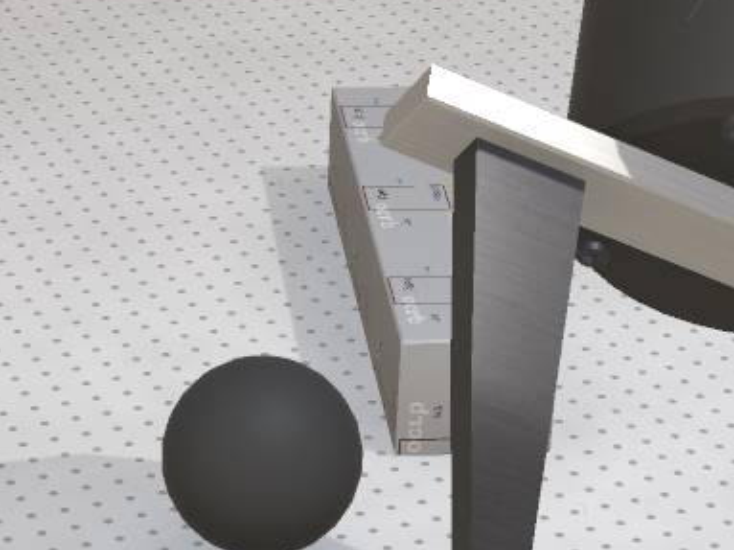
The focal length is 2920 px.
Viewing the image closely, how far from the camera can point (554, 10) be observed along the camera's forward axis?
1.220m

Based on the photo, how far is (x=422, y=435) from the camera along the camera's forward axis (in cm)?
88.0

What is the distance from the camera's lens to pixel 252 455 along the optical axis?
794 mm

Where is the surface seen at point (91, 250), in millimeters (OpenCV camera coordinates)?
(-94, -9, 999)

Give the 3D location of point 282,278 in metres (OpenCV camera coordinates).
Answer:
(-0.028, 0.001, 0.986)

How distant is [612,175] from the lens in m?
0.392

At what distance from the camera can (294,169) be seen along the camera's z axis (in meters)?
1.066

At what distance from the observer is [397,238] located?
0.927 m

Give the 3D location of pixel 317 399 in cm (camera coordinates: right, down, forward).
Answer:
(-1.4, 3.4, 80.6)

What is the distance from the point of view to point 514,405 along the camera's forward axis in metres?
0.374

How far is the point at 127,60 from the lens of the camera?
115.1 centimetres

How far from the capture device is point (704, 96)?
387 millimetres
